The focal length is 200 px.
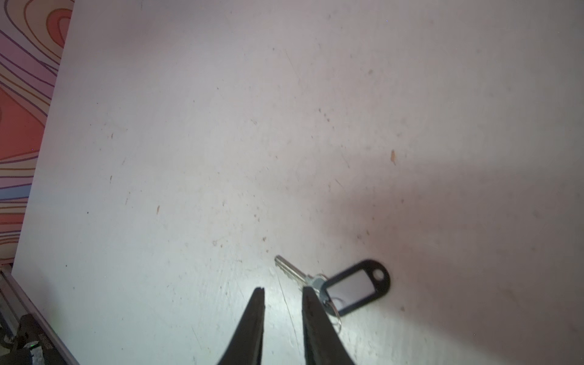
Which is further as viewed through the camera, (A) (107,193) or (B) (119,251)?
(A) (107,193)

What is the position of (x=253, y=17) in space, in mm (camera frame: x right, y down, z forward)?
(-29, -162, 214)

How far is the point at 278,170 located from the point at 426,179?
4.15 inches

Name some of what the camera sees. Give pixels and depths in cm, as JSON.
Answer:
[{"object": "table", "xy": [221, 126], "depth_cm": 21.3}]

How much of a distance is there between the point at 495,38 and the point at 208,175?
23.5 centimetres

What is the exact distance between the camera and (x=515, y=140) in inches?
4.42

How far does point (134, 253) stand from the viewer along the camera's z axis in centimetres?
25.0

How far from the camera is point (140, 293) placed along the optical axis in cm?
23.5

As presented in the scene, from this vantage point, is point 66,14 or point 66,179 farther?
point 66,14

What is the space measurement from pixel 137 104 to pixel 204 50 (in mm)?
134

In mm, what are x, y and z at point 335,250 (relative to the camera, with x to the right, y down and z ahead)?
(39, 45, 146)

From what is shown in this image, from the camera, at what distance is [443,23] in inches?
5.34

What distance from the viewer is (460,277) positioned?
115 millimetres

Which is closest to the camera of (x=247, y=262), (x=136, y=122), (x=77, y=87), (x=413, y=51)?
(x=413, y=51)

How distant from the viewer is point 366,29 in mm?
158

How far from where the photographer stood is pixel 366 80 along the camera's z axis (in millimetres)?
153

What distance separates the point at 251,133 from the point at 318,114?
6.6 centimetres

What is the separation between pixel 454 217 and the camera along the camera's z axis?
0.12 metres
